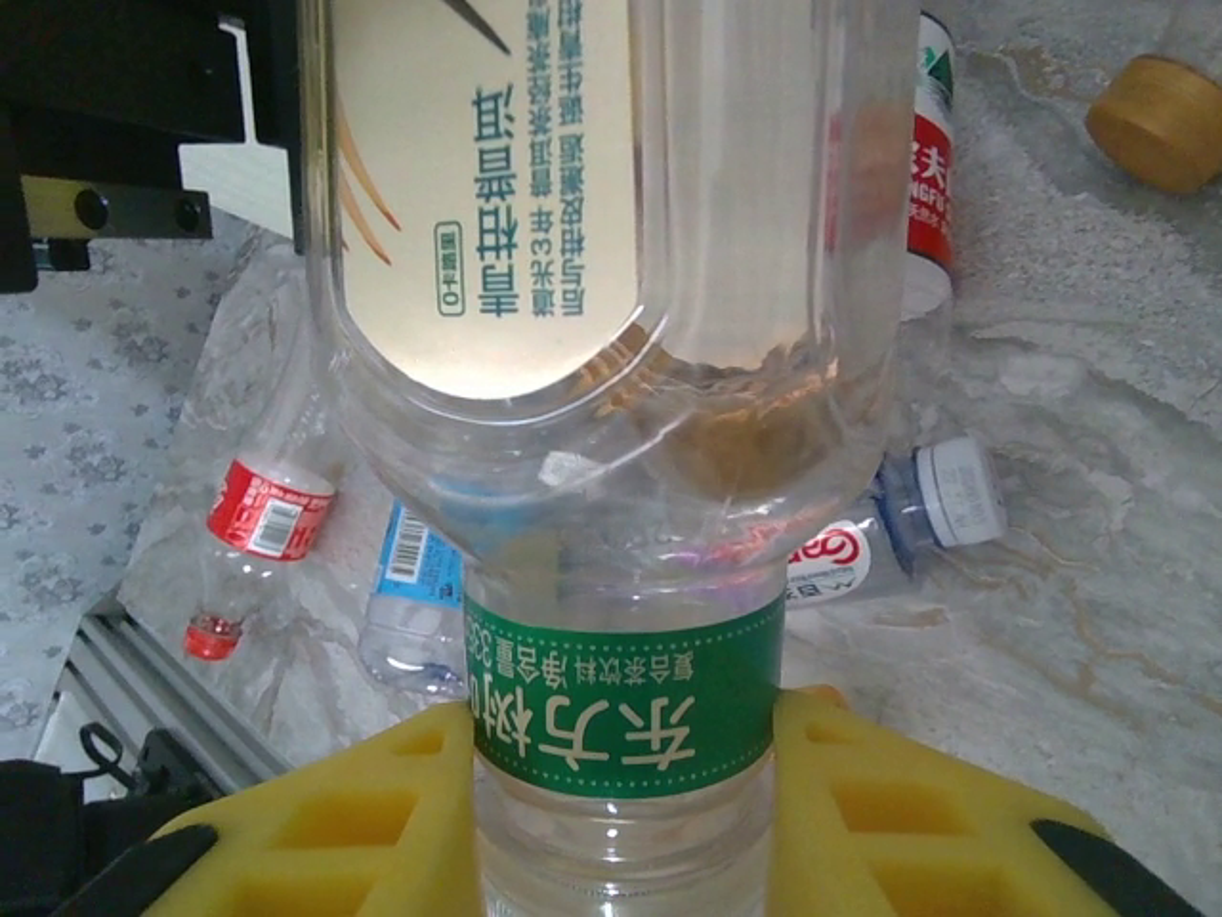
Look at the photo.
Question: For my lab report, what is the width of the white cap at (957, 478)? I need it in millimeters. Roughly is fine. Format: JSON
Answer: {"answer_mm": 20}

Question: how long is the white cap at (957, 478)
I need it in millimeters. Roughly is fine. Format: JSON
Answer: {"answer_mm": 31}

Question: I'm trying to figure out if the plastic bottle at (409, 644) or the white cap at (957, 478) is closer to the camera. Which? Format: JSON
Answer: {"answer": "white cap"}

